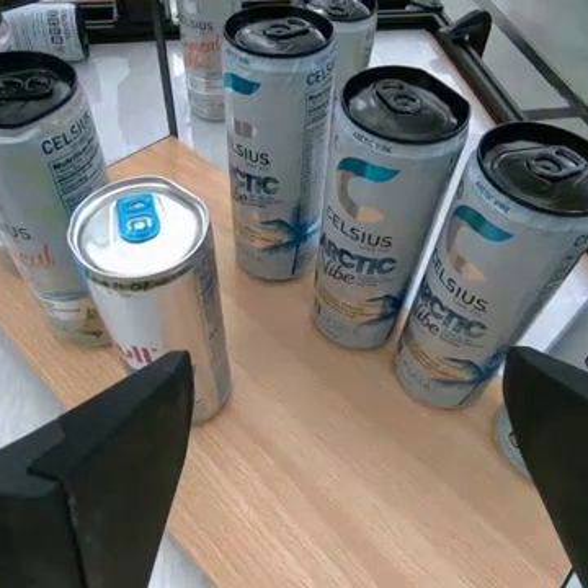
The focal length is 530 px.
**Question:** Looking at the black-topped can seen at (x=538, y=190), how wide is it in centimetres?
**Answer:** 5.1 centimetres

